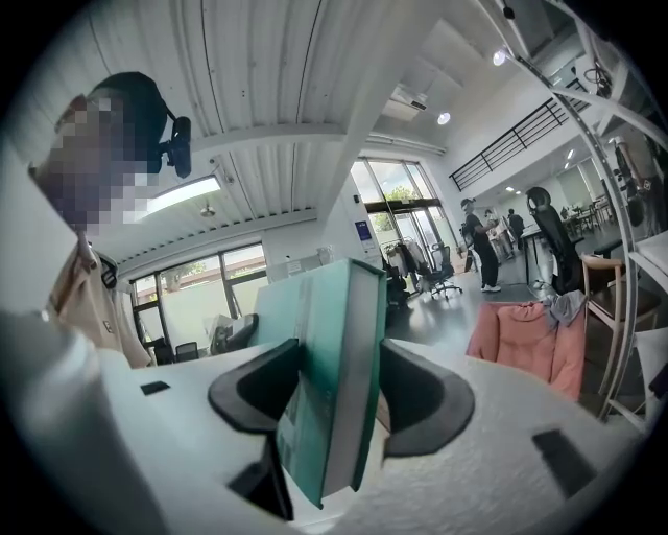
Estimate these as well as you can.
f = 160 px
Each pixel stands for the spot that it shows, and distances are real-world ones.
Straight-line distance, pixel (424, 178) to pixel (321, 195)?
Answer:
That's roughly 5.08 m.
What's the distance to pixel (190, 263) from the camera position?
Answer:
Roughly 2.65 m from the viewpoint.
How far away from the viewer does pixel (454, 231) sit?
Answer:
Pixel (454, 231) sits about 4.92 m away.
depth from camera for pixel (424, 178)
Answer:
Approximately 5.29 m.
